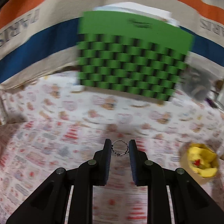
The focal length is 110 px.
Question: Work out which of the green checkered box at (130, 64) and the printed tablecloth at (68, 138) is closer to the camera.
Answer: The green checkered box

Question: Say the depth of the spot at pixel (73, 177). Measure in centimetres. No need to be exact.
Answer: 7 cm

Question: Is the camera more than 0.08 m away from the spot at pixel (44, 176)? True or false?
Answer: True

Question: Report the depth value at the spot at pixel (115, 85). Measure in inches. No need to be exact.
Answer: 7 in

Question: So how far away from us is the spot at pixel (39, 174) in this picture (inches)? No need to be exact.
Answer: 6 in

